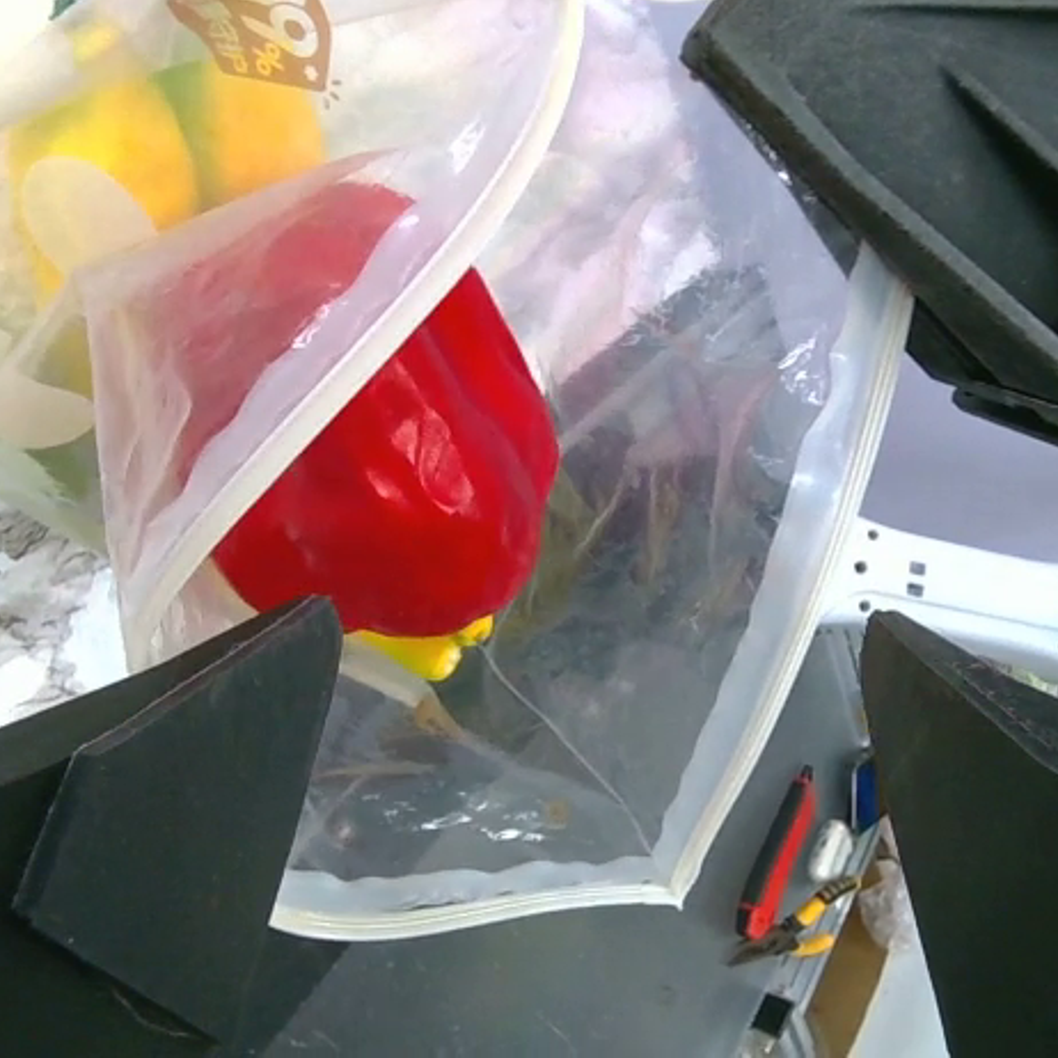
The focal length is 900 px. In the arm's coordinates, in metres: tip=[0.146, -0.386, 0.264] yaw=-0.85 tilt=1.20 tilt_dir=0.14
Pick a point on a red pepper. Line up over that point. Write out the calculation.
Red pepper: at (406, 514)
Spot straight below the gripper: (5, 585)
Error right in the picture ~ -0.006 m, ignoring height (the point only appears right of the landing spot because of the viewpoint)
Error up in the picture ~ 0.020 m
Picture right, in the arm's axes = (cos(yaw), sin(yaw)) = (cos(-0.85), sin(-0.85)) = (0.660, -0.751)
Picture up, in the arm's axes = (-sin(yaw), cos(yaw)) = (0.751, 0.660)
Move = error right * picture right + error up * picture up = -0.006 * (0.660, -0.751) + 0.020 * (0.751, 0.660) = (0.011, 0.018) m
New position = tip + move = (0.146, -0.386) + (0.011, 0.018) = (0.157, -0.368) m
Length of the move = sqrt(0.011**2 + 0.018**2) = 0.021 m
Lined up to begin with (within 0.02 m)? 0.021 >= 0.02, so no
